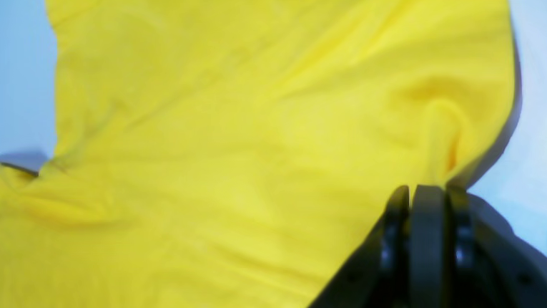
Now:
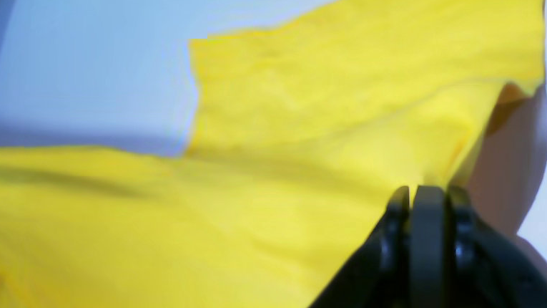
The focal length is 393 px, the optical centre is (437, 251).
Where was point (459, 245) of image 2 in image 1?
on the gripper
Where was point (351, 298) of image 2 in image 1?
on the gripper
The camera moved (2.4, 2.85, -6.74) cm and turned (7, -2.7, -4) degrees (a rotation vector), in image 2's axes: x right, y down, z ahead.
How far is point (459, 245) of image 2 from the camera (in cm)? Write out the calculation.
Match in image 1: it moves with the camera, so can't triangulate
Estimated depth ≈ 9.4 cm
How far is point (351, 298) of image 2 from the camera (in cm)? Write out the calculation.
Match in image 1: it moves with the camera, so can't triangulate
Estimated depth ≈ 7.8 cm
